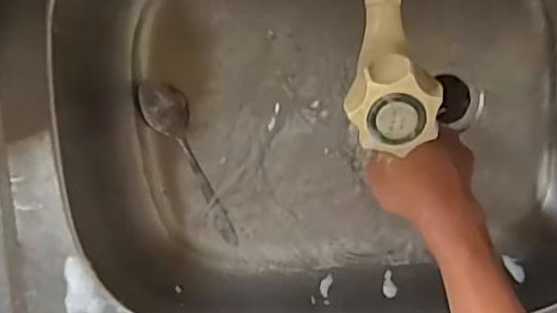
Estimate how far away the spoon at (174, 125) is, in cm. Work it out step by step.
Edge pixels: (136, 87), (237, 238)
Physical span across the line of sight ≈ 17.9 cm
Apparent span = √((237 - 136)² + (238 - 87)²) = 182 px
Focal length ≈ 590 px
Distance from the camera = focal length × physical span / apparent span = 590 × 17.9 / 182 = 58.0 cm
